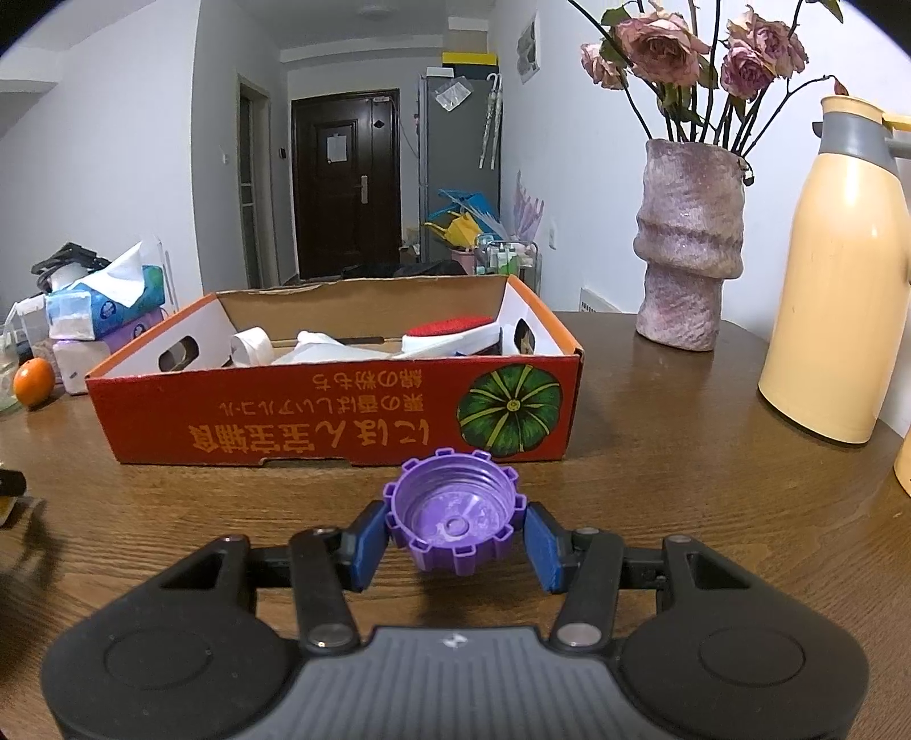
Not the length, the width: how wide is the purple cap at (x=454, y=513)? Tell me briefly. Approximately 45 mm.
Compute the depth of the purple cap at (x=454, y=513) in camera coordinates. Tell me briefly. Around 147 mm.
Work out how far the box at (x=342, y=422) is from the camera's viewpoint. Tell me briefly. Its depth is about 233 mm.
